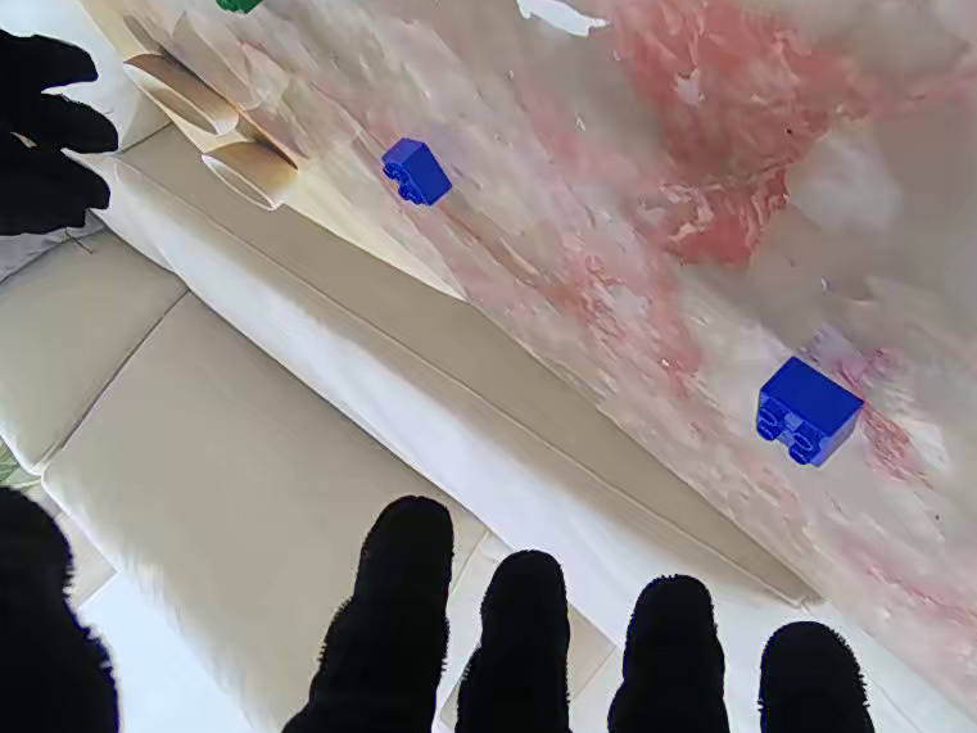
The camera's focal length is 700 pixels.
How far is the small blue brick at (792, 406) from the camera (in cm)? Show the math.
Real span ~ 3.4 cm
Edges: (762, 387), (844, 440)
Span in pixels = sqrt((844 - 762)**2 + (440 - 387)**2) = 98 px
Distance = focal length * real span / span in pixels = 700 * 3.4 / 98 = 24.3 cm
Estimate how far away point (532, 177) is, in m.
0.315
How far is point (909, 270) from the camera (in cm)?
19.0
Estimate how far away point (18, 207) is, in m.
0.271
